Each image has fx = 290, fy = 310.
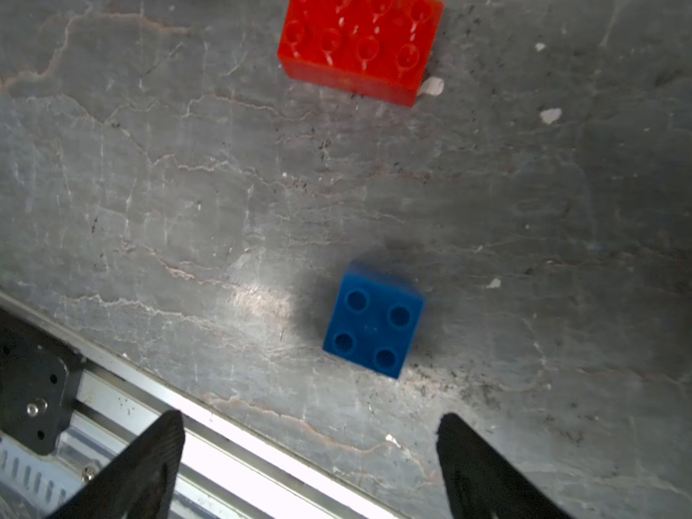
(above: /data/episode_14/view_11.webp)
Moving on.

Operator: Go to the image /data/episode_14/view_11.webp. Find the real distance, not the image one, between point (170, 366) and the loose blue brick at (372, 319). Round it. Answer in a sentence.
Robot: My estimate is 5 inches.
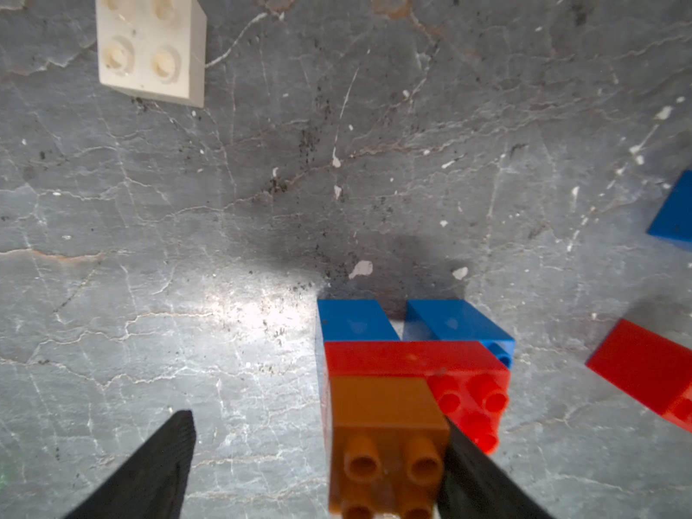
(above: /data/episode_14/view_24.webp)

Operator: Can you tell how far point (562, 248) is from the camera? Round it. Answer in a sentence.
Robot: I'd estimate 6 inches.
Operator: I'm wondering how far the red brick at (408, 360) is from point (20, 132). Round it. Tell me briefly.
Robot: About 7 inches, straight-line.
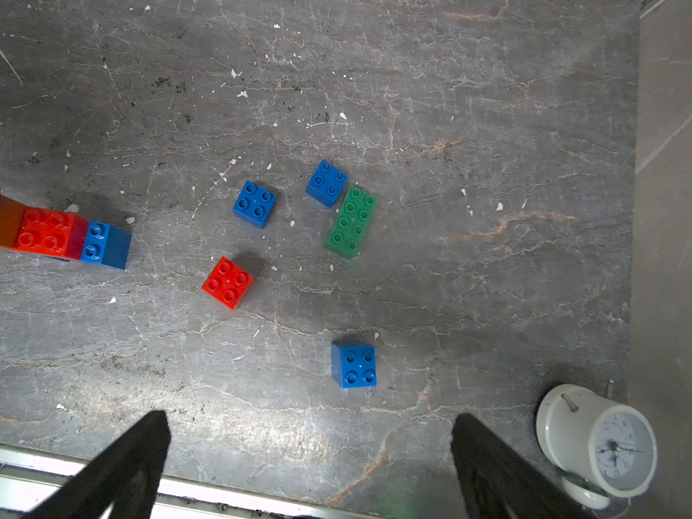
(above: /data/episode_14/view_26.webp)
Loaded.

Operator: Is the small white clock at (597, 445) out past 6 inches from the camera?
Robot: Yes
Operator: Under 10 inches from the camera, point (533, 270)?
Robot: No
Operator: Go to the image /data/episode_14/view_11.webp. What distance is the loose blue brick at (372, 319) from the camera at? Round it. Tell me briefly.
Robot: About 4 inches from the camera.
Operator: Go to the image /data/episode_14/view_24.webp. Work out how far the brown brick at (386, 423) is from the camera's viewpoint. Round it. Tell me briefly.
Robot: Maybe 3 inches.
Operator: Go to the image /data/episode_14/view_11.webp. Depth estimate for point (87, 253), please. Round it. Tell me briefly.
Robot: Around 6 inches.
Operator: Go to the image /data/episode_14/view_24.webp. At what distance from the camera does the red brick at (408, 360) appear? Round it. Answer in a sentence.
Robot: I'd estimate 4 inches.
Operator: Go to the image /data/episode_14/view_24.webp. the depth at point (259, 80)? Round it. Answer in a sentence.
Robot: It's about 5 inches away.
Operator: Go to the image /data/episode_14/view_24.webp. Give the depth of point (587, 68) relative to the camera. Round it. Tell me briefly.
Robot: 6 inches or so.
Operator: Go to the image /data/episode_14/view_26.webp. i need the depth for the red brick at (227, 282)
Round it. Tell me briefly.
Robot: 9 inches, roughly.
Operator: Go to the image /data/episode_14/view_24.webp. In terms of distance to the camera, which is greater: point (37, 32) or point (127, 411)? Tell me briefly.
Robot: Point (127, 411), I'd say.
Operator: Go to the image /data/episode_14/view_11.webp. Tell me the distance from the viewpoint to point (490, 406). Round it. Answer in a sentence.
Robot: I'd say 6 inches.
